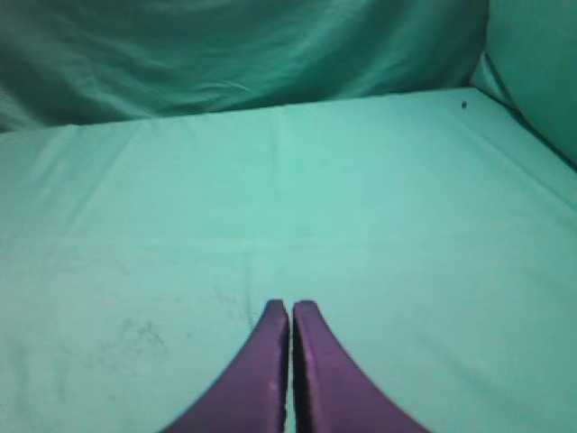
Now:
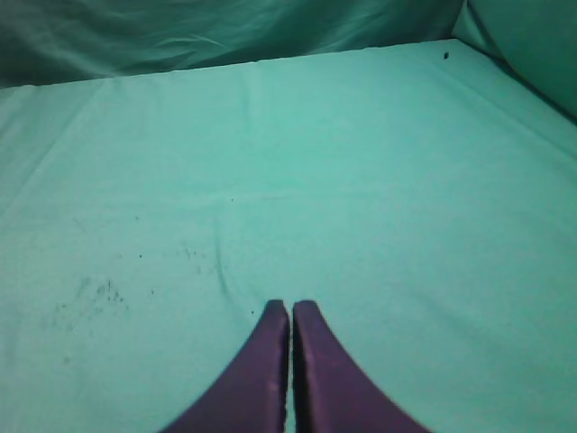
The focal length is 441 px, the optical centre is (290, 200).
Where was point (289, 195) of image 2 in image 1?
[313, 243]
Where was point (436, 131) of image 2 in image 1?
[453, 183]
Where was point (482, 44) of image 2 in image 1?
[499, 94]
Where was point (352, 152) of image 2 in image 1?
[372, 201]
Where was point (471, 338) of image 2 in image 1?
[482, 394]
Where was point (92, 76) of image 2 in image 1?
[131, 117]
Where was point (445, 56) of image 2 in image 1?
[463, 105]
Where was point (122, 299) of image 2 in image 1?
[161, 341]
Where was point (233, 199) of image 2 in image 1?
[261, 246]
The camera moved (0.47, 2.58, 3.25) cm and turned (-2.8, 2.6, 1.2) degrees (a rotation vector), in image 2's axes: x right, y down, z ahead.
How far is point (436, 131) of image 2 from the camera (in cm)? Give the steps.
Same point in image 1: (453, 183)
Lens distortion: small
Corrected for the turn = (453, 183) rotated by (2.8, -2.6, -1.2) degrees = (430, 159)
Shift in y = 159 - 131 = 28 px
Pixels from centre = 159 - 200 = -41 px
Depth = (focal length * move down - pixels from centre * move ahead) / shift = (441 * 2.58 - (-41) * 3.25) / 28 = (1137.78 - (-133.25)) / 28 = 1271.03 / 28 = 45.4 cm
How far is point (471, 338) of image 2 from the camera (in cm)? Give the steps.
Same point in image 1: (482, 394)
Lens distortion: small
Corrected for the turn = (482, 394) rotated by (2.8, -2.6, -1.2) degrees = (459, 362)
Shift in y = 362 - 338 = 24 px
Pixels from centre = 362 - 200 = 162 px
Depth = (focal length * move down - pixels from centre * move ahead) / shift = (441 * 2.58 - 162 * 3.25) / 24 = (1137.78 - 526.5) / 24 = 611.28 / 24 = 25.5 cm
